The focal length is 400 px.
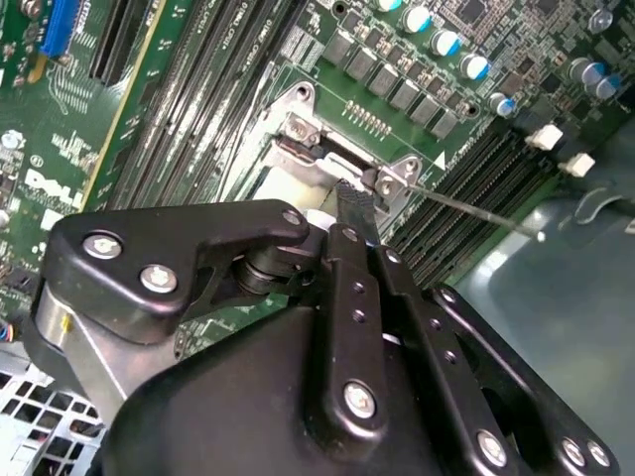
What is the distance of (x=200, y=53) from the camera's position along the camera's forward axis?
14.6 cm

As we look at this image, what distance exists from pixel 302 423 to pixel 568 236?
0.156 metres

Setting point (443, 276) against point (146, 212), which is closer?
point (146, 212)

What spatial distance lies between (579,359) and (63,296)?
15.7cm

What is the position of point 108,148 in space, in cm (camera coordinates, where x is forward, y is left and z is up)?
(13.6, 7.2, 3.1)

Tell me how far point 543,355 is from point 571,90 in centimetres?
10.5

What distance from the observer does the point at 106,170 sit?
147mm

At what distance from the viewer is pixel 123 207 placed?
0.583ft

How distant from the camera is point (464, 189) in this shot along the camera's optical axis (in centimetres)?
17.6

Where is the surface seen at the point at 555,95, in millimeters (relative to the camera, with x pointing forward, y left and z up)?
(156, -96, 56)

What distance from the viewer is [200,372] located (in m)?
0.061

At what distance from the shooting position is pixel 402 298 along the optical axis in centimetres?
10.2

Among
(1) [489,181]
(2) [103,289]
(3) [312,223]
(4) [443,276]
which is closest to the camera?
(2) [103,289]

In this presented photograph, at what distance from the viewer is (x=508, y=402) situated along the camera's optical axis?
0.320ft

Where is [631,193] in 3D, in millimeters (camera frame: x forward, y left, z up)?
(148, -120, 16)

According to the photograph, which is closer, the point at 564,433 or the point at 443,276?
the point at 564,433

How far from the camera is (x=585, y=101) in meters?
0.158

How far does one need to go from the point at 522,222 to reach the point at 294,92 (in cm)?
12.3

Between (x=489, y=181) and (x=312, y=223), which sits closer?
(x=312, y=223)

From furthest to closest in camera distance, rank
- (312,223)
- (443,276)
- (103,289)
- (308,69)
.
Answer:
(443,276) > (308,69) > (312,223) > (103,289)

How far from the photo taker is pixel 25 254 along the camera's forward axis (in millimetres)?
196

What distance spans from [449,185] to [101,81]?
146 mm
